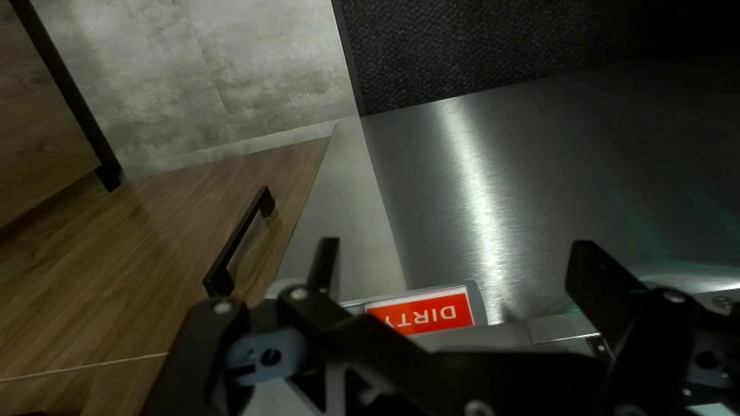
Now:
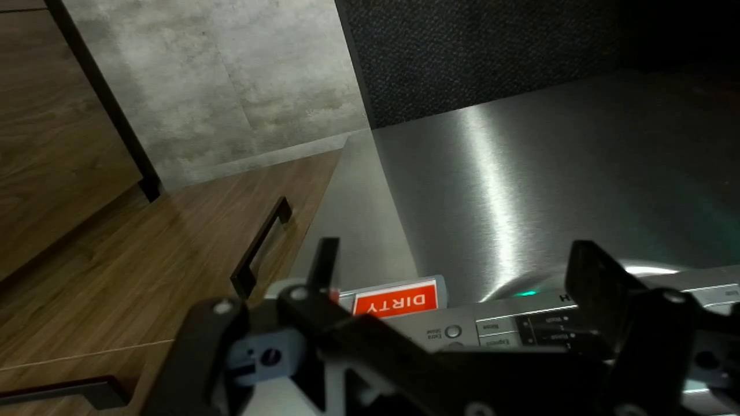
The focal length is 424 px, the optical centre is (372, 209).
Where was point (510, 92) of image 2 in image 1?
[510, 81]
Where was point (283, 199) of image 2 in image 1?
[265, 189]
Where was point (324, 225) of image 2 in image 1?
[311, 221]
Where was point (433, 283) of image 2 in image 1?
[464, 292]
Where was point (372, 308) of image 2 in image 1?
[387, 322]
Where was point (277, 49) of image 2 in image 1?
[257, 23]
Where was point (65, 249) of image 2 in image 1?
[2, 244]
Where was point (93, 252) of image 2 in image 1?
[38, 248]
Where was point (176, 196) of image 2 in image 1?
[139, 185]
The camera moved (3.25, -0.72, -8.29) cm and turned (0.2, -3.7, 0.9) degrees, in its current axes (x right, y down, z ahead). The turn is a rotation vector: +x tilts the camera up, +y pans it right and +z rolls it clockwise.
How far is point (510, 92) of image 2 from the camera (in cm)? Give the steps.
In image 1: (510, 81)
Lens distortion: small
With the camera's turn undone = (510, 81) rotated by (-0.2, 3.7, -0.9) degrees = (539, 77)
Disparity in x = 539 − 510 = 29 px
Pixels from centre = 539 − 372 = 167 px
Depth = (focal length × move right − pixels from centre × move ahead) ÷ disparity = (424 × 3.25 − 167 × (-8.29)) ÷ 29 = (1378 − (-1384.43)) ÷ 29 = 2762.43 ÷ 29 = 95.3 cm
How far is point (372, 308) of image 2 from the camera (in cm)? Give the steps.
In image 1: (387, 322)
Lens distortion: small
With the camera's turn undone = (387, 322) rotated by (-0.2, 3.7, -0.9) degrees = (416, 324)
Disparity in x = 416 − 372 = 44 px
Pixels from centre = 416 − 372 = 44 px
Depth = (focal length × move right − pixels from centre × move ahead) ÷ disparity = (424 × 3.25 − 44 × (-8.29)) ÷ 44 = (1378 − (-364.76)) ÷ 44 = 1742.76 ÷ 44 = 39.6 cm
